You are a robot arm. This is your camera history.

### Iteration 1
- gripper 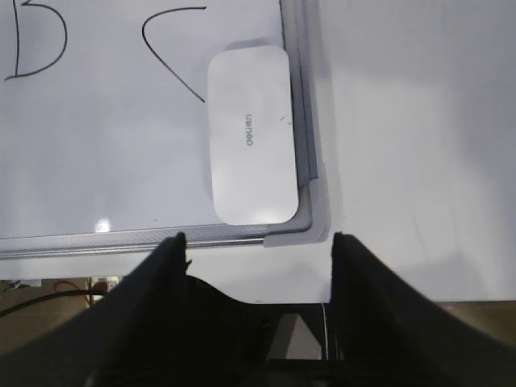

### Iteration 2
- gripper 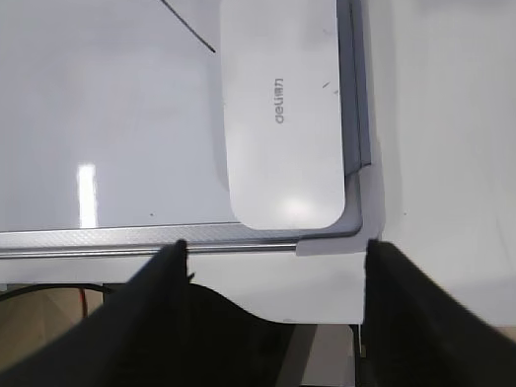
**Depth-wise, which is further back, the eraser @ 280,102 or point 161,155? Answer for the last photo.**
point 161,155

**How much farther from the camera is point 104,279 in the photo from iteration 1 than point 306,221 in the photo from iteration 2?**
0.110 meters

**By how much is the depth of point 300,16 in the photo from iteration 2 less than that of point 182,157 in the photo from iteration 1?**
0.082 meters

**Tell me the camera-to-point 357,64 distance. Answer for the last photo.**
0.266 meters

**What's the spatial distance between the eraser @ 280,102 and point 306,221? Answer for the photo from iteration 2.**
0.062 meters

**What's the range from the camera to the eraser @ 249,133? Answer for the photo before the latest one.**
0.278 meters

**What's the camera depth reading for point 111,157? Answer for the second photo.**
0.302 meters

